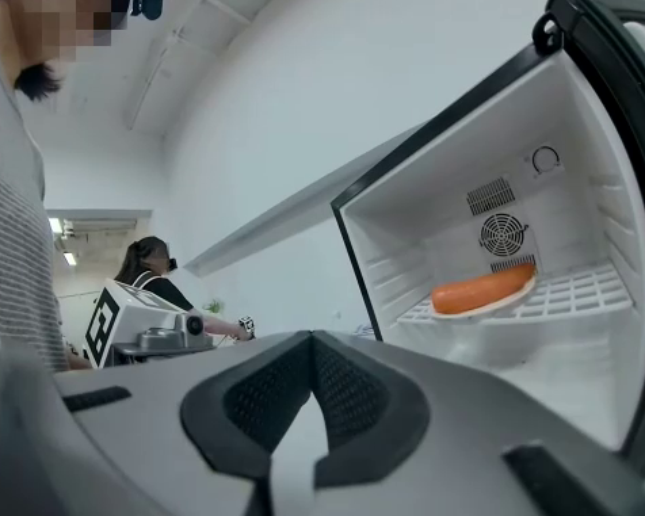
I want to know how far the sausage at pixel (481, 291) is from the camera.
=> Somewhere near 26.3 cm.
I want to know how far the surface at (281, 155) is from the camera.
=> Somewhere near 96.7 cm.
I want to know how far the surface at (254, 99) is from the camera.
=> Somewhere near 102.5 cm.
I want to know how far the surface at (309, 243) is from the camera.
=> Somewhere near 112.1 cm.
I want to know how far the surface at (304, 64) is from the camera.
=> Somewhere near 81.1 cm.
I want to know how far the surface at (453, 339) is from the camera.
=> Somewhere near 45.4 cm.
